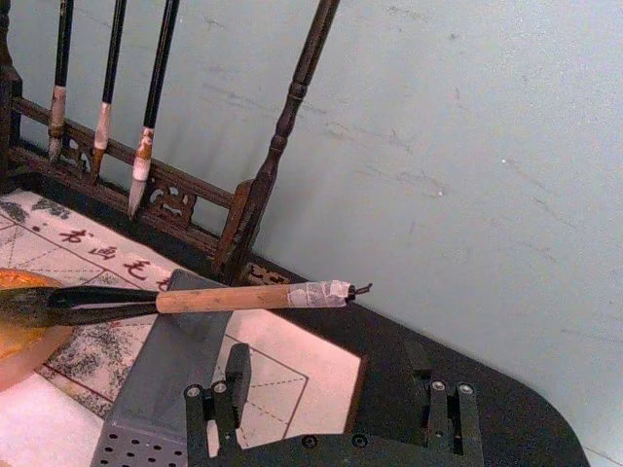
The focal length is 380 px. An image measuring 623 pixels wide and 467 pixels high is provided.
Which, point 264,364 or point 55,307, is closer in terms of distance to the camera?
point 55,307

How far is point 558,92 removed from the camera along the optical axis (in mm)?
326

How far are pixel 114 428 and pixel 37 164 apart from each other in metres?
0.274

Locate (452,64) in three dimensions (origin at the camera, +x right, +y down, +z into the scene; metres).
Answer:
(0.128, -0.152, 0.341)

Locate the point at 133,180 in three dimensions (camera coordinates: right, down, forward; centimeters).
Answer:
(-14.5, -4.4, 31.5)

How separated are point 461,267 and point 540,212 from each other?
9.1cm

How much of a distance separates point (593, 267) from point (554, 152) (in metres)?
0.122

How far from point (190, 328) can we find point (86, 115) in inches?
14.41

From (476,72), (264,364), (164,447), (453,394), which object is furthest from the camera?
(476,72)

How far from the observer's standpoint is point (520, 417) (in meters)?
0.374

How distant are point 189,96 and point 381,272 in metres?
0.290

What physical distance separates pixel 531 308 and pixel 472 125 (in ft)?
0.666

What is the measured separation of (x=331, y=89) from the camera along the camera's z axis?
0.378 meters

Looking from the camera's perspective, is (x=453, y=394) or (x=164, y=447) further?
(x=164, y=447)

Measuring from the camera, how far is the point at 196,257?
40.4cm

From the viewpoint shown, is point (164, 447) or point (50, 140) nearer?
point (164, 447)

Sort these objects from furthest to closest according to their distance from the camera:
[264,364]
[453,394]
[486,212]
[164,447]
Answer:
[486,212] > [264,364] > [164,447] > [453,394]

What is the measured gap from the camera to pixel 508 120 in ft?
1.130

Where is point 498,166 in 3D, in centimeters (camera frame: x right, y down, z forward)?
(17.9, -6.4, 36.1)

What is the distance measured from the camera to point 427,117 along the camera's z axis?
363 mm

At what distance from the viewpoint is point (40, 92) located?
470mm

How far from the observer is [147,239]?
0.400m

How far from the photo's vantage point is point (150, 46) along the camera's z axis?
0.413 metres
